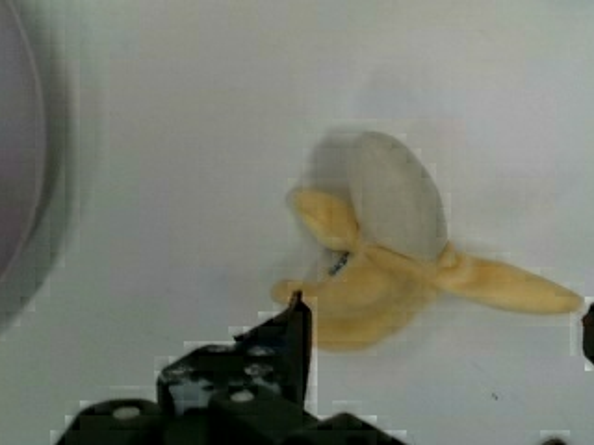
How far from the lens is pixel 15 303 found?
271 millimetres

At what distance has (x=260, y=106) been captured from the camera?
0.262 meters

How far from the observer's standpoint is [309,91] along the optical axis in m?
0.259

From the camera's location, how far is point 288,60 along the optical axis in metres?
0.261

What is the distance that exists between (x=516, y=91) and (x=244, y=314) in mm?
157

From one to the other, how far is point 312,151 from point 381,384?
107mm

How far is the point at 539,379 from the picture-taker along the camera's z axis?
239mm

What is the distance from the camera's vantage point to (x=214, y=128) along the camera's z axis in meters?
0.263

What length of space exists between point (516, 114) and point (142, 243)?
0.583ft

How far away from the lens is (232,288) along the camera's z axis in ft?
0.843

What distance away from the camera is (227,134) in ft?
0.862

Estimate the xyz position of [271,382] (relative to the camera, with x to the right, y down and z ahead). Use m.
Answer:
(-0.005, 0.030, 0.109)

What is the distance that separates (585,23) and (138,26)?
0.667 ft

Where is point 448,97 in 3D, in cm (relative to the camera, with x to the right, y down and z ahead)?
(6.8, -5.6, 25.2)

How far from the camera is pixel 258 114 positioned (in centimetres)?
26.1

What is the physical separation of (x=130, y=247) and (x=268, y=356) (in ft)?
0.526

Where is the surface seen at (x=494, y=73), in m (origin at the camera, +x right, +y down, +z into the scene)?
(0.088, -0.067, 0.251)

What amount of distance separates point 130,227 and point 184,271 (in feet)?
0.106
